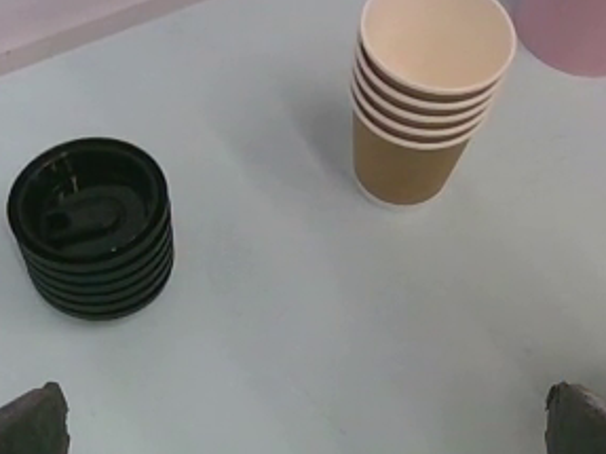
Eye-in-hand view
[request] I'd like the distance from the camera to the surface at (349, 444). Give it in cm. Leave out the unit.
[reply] 48
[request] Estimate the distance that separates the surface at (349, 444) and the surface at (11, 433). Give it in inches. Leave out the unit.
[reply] 15
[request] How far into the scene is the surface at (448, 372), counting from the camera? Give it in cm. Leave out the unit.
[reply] 51
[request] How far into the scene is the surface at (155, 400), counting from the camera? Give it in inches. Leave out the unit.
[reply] 19
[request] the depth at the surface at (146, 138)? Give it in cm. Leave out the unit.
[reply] 59
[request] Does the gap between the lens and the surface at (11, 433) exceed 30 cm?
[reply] no
